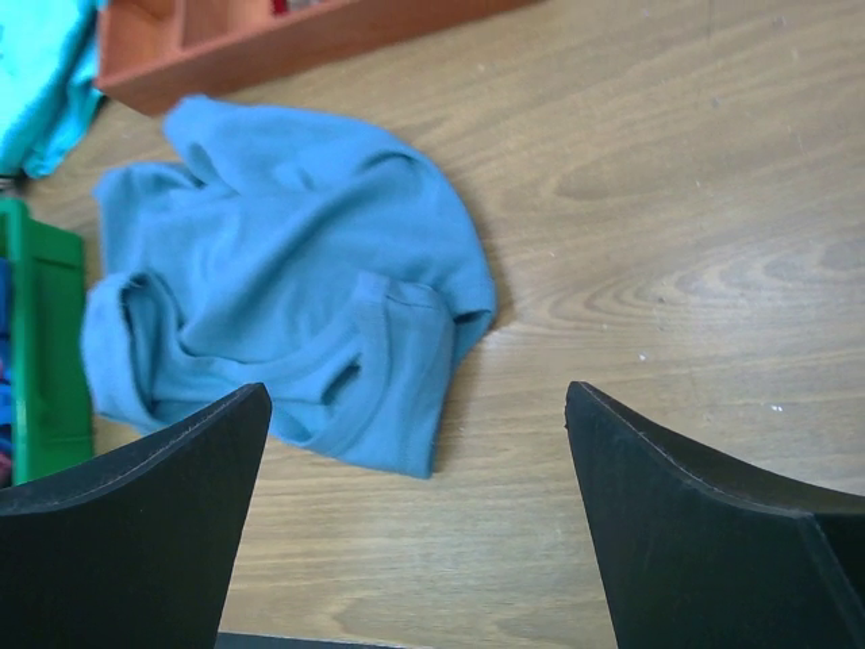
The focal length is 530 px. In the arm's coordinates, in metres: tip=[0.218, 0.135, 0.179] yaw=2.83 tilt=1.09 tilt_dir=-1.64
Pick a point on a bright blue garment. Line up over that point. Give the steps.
Bright blue garment: at (304, 260)
Where the gripper would land: (548, 405)
Gap right in the picture ≈ -0.144 m
Gap up in the picture ≈ 0.094 m
Picture right, in the arm's axes = (cos(yaw), sin(yaw)) = (cos(2.83), sin(2.83)) = (-0.952, 0.307)
Picture up, in the arm's axes = (-sin(yaw), cos(yaw)) = (-0.307, -0.952)
Move = gap right · picture right + gap up · picture up = -0.144 · (-0.952, 0.307) + 0.094 · (-0.307, -0.952) = (0.108, -0.134) m
New position = tip + move = (0.218, 0.135) + (0.108, -0.134) = (0.326, 0.001) m
Distance to move = √(0.108² + (-0.134)²) = 0.172 m
Lined up already (within 0.02 m)? 0.172 ≥ 0.02, so no
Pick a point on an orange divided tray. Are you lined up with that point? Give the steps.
Orange divided tray: at (265, 47)
Where the gripper would land: (548, 405)
Gap right in the picture ≈ -0.175 m
Gap up in the picture ≈ 0.248 m
Picture right, in the arm's axes = (cos(yaw), sin(yaw)) = (cos(2.83), sin(2.83)) = (-0.952, 0.307)
Picture up, in the arm's axes = (-sin(yaw), cos(yaw)) = (-0.307, -0.952)
Move = gap right · picture right + gap up · picture up = -0.175 · (-0.952, 0.307) + 0.248 · (-0.307, -0.952) = (0.090, -0.290) m
New position = tip + move = (0.218, 0.135) + (0.090, -0.290) = (0.308, -0.155) m
Distance to move = √(0.090² + (-0.290)²) = 0.304 m
Lined up (within 0.02 m)? 0.304 ≥ 0.02, so no
